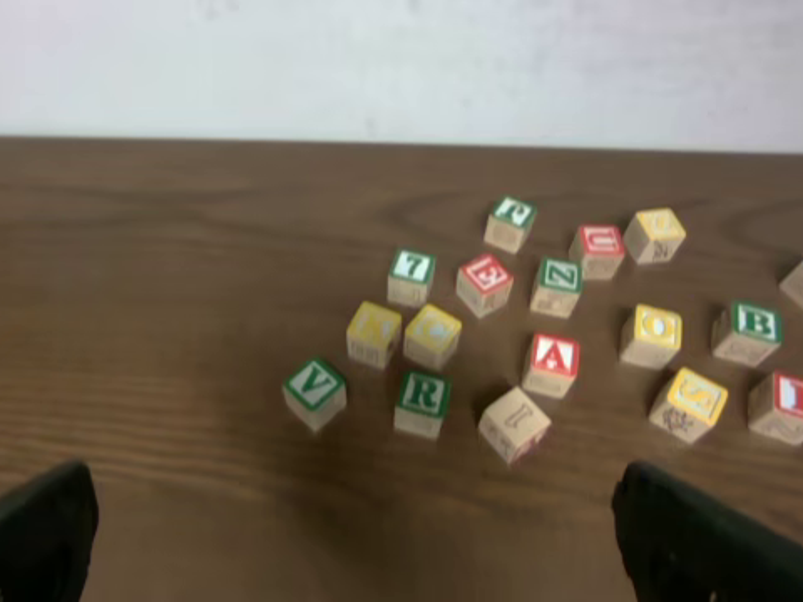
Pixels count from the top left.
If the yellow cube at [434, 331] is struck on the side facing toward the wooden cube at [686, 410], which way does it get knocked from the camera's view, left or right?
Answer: Left.
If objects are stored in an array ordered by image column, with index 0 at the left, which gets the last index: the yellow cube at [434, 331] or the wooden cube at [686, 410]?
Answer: The wooden cube.
